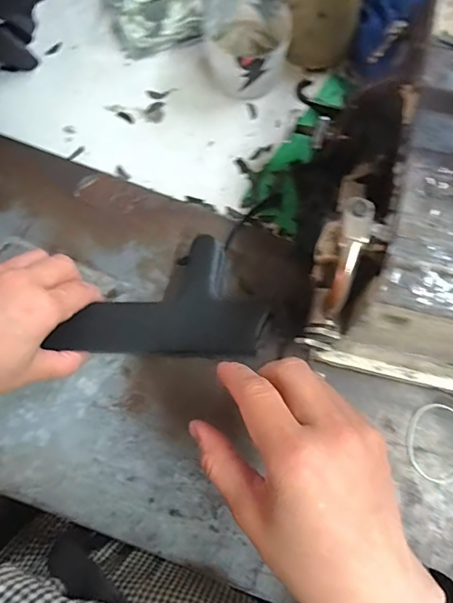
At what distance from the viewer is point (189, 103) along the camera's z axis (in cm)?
40.5

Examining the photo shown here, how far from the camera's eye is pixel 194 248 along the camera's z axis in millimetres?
347

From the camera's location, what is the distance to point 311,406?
211 millimetres

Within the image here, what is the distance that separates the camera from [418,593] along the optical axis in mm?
196

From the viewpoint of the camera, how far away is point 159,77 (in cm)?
41.1

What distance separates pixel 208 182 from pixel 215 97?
80mm

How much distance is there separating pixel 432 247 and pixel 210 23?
283 mm

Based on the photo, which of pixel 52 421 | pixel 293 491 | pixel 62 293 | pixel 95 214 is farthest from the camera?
pixel 95 214

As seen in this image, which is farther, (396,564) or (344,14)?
(344,14)

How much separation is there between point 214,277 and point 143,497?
16.7 cm

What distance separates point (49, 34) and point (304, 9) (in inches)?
8.76

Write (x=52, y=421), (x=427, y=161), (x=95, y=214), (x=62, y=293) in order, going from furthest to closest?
(x=95, y=214) > (x=52, y=421) > (x=62, y=293) > (x=427, y=161)

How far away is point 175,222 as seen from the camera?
14.92 inches

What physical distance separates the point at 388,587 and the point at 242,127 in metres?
0.345

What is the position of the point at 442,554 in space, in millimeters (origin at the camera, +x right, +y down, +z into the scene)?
(151, 177, 324)

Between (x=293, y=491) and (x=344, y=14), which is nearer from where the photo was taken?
(x=293, y=491)

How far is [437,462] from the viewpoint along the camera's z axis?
0.337m

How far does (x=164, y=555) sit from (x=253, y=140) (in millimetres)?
330

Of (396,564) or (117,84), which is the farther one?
(117,84)

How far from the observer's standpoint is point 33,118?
39.7 centimetres

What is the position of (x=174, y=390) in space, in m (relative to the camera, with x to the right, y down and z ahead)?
(-0.039, 0.066, 0.346)

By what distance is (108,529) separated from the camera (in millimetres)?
327

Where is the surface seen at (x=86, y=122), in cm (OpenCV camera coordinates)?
(-12.0, -15.3, 40.0)
